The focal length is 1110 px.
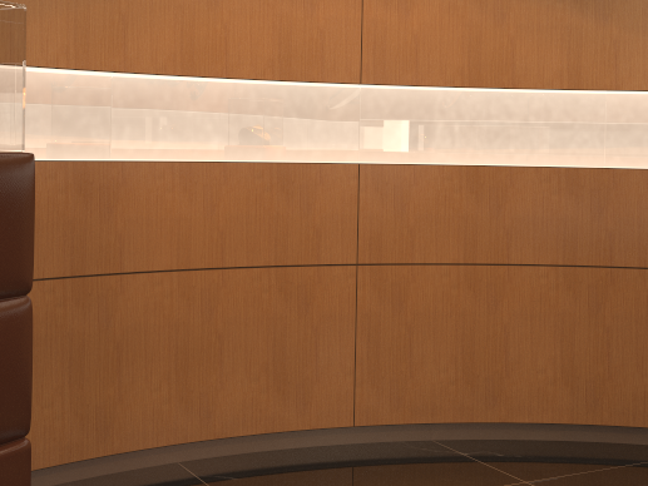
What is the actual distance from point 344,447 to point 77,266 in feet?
5.57

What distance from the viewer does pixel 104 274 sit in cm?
510

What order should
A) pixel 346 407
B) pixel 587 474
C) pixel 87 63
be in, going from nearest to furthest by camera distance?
pixel 87 63, pixel 587 474, pixel 346 407

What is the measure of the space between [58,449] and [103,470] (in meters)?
0.31

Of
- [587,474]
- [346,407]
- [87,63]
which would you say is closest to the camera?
[87,63]

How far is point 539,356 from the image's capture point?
19.2 ft

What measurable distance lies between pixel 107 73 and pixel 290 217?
1.16 metres

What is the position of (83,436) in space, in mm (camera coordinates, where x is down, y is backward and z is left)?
(864, -5097, 1077)

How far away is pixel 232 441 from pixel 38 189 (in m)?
1.62

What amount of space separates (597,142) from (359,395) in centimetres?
180

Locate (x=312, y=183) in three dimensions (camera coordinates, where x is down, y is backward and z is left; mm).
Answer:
(-300, -5570, 56)

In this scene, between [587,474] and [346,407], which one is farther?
[346,407]

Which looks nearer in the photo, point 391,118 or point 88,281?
point 88,281

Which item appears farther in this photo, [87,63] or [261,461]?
[261,461]

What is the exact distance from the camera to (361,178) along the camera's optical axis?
5643 mm

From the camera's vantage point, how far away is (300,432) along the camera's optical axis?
5728 millimetres

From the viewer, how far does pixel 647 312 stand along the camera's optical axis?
5.75 meters

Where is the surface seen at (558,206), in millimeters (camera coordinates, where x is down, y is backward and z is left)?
(-193, -5764, -1223)

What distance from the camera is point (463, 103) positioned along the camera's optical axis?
5.71 metres

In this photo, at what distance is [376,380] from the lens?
5.76m

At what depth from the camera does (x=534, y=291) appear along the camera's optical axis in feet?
19.1

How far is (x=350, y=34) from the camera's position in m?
5.56

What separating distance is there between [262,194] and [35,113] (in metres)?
1.20
